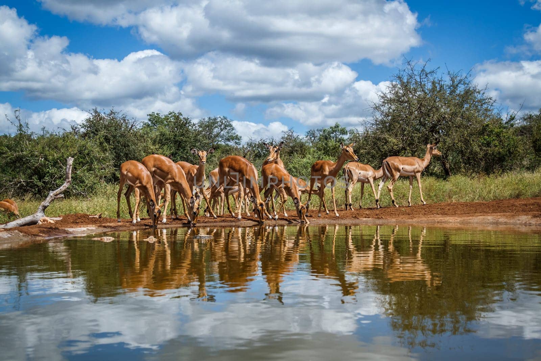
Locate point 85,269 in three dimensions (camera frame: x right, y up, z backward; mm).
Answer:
(-2618, -1258, -7301)

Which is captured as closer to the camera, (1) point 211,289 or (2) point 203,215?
(1) point 211,289

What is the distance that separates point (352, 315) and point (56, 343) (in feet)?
8.21

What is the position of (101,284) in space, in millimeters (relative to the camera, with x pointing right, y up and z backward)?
(-2031, -1250, -6219)

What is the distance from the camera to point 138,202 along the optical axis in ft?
49.0

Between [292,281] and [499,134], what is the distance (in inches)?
1033

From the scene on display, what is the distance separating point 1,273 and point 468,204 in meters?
16.3

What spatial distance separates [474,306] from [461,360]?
60.1 inches

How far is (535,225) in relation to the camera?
1473 centimetres

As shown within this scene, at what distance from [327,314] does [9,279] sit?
4.26 meters

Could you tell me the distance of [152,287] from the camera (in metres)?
5.94

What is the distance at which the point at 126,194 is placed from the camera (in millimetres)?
16234

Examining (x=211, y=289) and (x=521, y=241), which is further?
(x=521, y=241)

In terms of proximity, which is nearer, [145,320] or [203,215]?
[145,320]

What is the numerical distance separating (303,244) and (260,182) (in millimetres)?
7741

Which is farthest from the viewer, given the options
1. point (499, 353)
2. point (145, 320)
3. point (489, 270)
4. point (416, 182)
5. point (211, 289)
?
point (416, 182)

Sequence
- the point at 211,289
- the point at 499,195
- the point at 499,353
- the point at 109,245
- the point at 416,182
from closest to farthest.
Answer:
the point at 499,353, the point at 211,289, the point at 109,245, the point at 499,195, the point at 416,182

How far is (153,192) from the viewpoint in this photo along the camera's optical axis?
14555mm

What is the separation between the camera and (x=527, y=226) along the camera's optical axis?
14695mm

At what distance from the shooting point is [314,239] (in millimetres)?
11461

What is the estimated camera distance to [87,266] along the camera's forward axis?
25.0 ft

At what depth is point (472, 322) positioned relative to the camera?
441cm

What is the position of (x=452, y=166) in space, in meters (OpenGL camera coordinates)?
(10.78, 0.82, -30.52)
